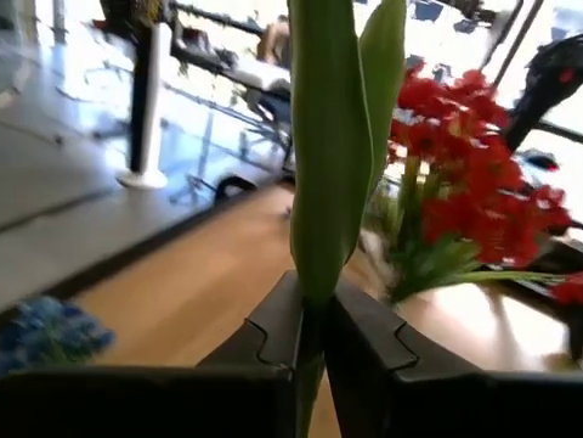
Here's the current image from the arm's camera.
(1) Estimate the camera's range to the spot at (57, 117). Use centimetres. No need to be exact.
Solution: Approximately 280 centimetres
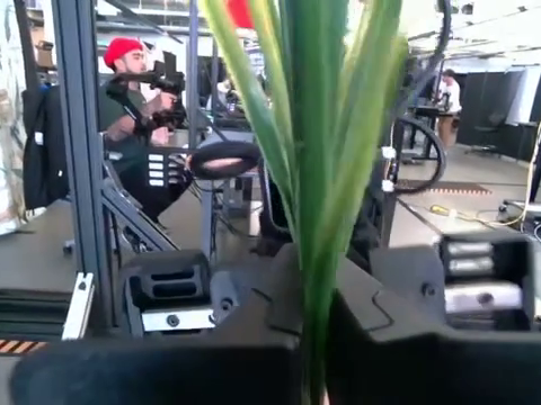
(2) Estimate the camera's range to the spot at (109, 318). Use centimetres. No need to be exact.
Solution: Approximately 51 centimetres
